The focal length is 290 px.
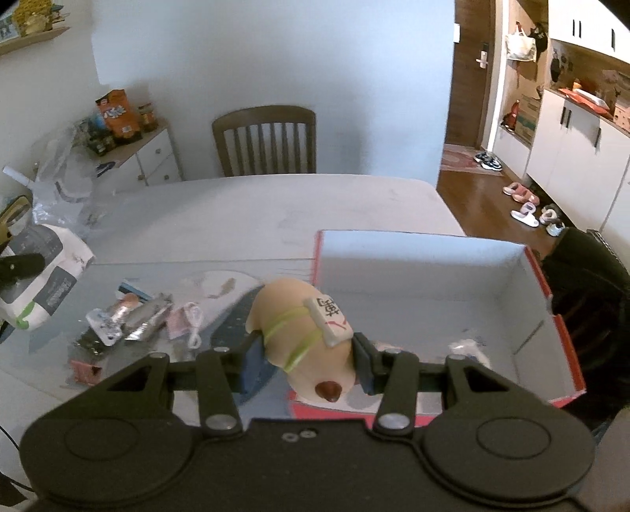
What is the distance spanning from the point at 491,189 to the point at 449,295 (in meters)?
2.213

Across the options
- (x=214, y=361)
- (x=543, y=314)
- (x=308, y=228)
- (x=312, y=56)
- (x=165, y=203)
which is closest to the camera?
(x=214, y=361)

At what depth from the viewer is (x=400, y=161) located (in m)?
1.249

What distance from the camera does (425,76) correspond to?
0.957 m

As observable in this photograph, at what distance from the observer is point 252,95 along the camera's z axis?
105.6 centimetres

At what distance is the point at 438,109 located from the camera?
1057 millimetres

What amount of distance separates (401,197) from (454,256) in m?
0.269

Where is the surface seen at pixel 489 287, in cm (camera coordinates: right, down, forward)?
(26.0, 2.3, 36.6)

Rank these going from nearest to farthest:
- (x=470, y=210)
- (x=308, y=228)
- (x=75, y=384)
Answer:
(x=75, y=384) < (x=308, y=228) < (x=470, y=210)

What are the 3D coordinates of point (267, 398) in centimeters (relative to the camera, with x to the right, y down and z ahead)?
(-4.5, 14.0, 30.1)

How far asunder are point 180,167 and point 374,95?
3.136ft

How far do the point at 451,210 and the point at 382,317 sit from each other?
1759 mm

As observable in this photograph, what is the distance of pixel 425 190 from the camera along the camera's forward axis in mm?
602

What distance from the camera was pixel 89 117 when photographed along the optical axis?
0.911 m

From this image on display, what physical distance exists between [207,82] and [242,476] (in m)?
1.335

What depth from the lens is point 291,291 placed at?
0.456ft

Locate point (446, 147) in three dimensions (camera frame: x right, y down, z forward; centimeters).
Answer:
(137.3, -123.6, 250.3)

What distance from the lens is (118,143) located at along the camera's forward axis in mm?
980

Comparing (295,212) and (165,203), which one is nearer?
(295,212)

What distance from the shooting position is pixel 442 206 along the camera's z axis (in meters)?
0.553

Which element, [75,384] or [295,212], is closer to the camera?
[75,384]

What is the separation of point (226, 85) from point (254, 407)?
3.957 ft

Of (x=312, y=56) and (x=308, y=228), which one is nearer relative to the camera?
(x=308, y=228)
